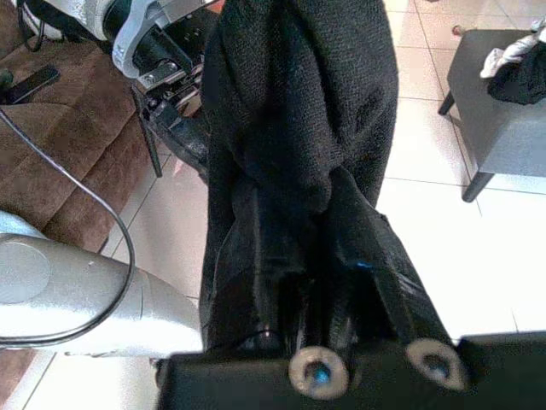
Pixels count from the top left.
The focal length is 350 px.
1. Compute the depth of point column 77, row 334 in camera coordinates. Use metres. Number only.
0.265
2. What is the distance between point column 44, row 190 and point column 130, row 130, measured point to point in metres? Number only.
0.335
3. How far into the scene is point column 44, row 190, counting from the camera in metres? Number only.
0.755
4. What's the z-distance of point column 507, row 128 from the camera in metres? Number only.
0.809
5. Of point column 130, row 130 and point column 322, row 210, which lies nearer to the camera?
point column 322, row 210
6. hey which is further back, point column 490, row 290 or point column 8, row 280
point column 490, row 290
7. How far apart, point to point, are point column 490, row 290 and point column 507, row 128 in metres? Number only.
0.414
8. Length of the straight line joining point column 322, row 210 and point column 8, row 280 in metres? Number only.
0.271
